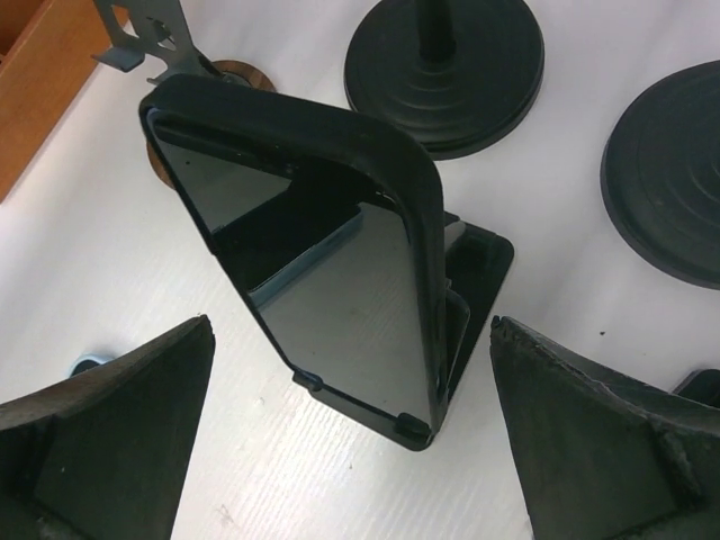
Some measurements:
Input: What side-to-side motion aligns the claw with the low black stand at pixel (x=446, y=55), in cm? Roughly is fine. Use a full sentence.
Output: Laterally, the low black stand at pixel (x=446, y=55) lies away from the gripper tips by 5 centimetres to the right.
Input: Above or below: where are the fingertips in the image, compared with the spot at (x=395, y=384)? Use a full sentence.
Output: In the image, the fingertips are above the spot at (x=395, y=384).
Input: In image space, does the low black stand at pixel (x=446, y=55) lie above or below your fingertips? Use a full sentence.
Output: In the camera image, the low black stand at pixel (x=446, y=55) is above the fingertips.
